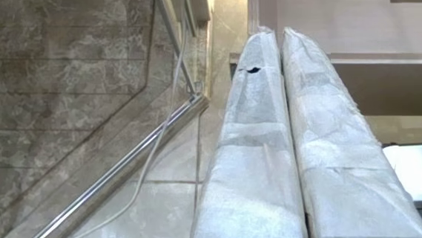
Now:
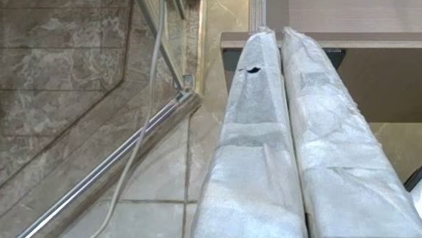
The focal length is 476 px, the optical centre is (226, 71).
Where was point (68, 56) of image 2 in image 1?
[101, 66]
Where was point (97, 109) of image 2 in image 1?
[125, 109]
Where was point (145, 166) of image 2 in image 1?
[164, 154]
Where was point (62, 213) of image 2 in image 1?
[100, 190]
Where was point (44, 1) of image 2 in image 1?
[79, 21]
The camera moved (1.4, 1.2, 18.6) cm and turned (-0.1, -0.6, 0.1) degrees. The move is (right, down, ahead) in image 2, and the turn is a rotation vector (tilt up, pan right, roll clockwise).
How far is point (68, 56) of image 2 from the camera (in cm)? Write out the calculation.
Same point in image 1: (101, 66)
Lens distortion: small
Without the rotation = (101, 66) rotated by (0.1, 0.6, -0.1) degrees = (106, 65)
Parallax in x = 106 − 68 = 38 px
Pixels from centre = 106 − 226 = -120 px
Depth = (focal length × move right − pixels from centre × move ahead) / parallax = (476 × 1.4 − (-120) × 18.6) / 38 = (666.4 − (-2232)) / 38 = 2898.4 / 38 = 76.3 cm
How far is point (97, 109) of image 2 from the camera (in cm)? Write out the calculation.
Same point in image 1: (125, 109)
Lens distortion: small
Without the rotation = (125, 109) rotated by (0.1, 0.6, -0.1) degrees = (130, 108)
Parallax in x = 130 − 97 = 33 px
Pixels from centre = 130 − 226 = -96 px
Depth = (focal length × move right − pixels from centre × move ahead) / parallax = (476 × 1.4 − (-96) × 18.6) / 33 = (666.4 − (-1785.6)) / 33 = 2452 / 33 = 74.3 cm
